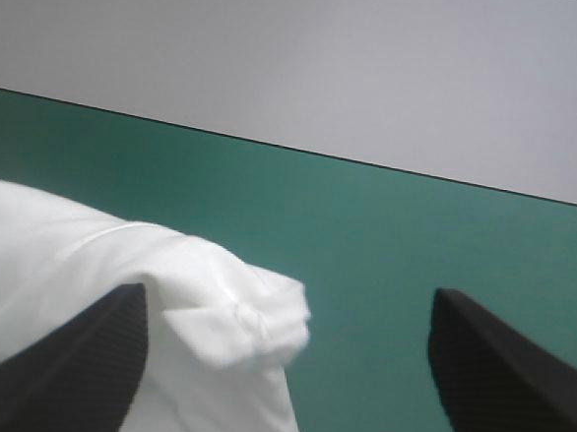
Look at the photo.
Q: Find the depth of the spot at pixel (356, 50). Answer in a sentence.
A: In camera coordinates, the spot at pixel (356, 50) has a depth of 42 cm.
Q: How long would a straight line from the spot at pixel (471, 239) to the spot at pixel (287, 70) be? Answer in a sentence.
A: From the spot at pixel (471, 239) to the spot at pixel (287, 70) it is 20 cm.
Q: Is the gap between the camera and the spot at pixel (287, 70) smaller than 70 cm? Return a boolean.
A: True
